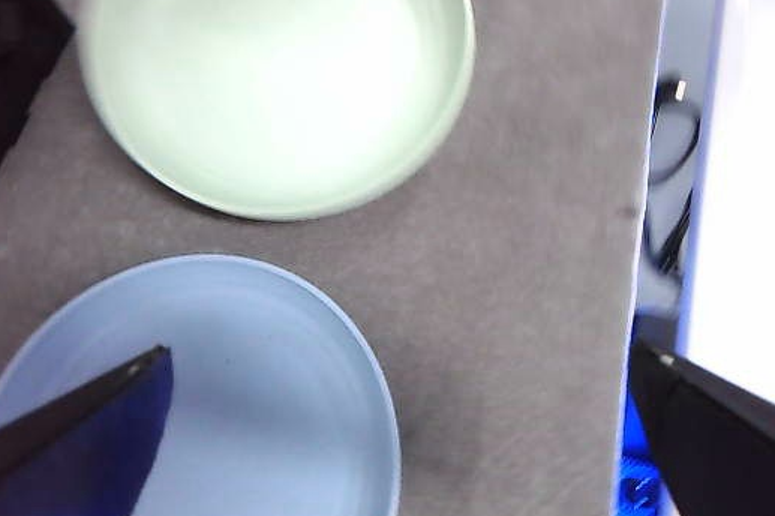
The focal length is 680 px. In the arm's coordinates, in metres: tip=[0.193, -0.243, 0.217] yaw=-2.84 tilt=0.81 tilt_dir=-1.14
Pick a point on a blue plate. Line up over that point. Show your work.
Blue plate: at (257, 420)
Where the gripper would land: (462, 475)
Error right in the picture ≈ -0.098 m
Error up in the picture ≈ 0.026 m
Picture right, in the arm's axes = (cos(yaw), sin(yaw)) = (cos(-2.84), sin(-2.84)) = (-0.955, -0.297)
Picture up, in the arm's axes = (-sin(yaw), cos(yaw)) = (0.297, -0.955)
Move = error right × picture right + error up × picture up = -0.098 × (-0.955, -0.297) + 0.026 × (0.297, -0.955) = (0.101, 0.004) m
Goal = tip + move = (0.193, -0.243) + (0.101, 0.004) = (0.294, -0.239) m
Distance to move = √(0.101² + 0.004²) = 0.101 m
Lined up before the move (within 0.02 m)? 0.101 ≥ 0.02, so no
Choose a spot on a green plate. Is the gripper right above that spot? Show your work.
Green plate: at (275, 38)
Where the gripper would land: (462, 475)
Error right in the picture ≈ -0.105 m
Error up in the picture ≈ 0.258 m
Picture right, in the arm's axes = (cos(yaw), sin(yaw)) = (cos(-2.84), sin(-2.84)) = (-0.955, -0.297)
Picture up, in the arm's axes = (-sin(yaw), cos(yaw)) = (0.297, -0.955)
Move = error right × picture right + error up × picture up = -0.105 × (-0.955, -0.297) + 0.258 × (0.297, -0.955) = (0.177, -0.215) m
Goal = tip + move = (0.193, -0.243) + (0.177, -0.215) = (0.370, -0.458) m
Distance to move = √(0.177² + (-0.215)²) = 0.278 m
Lined up (within 0.02 m)? 0.278 ≥ 0.02, so no
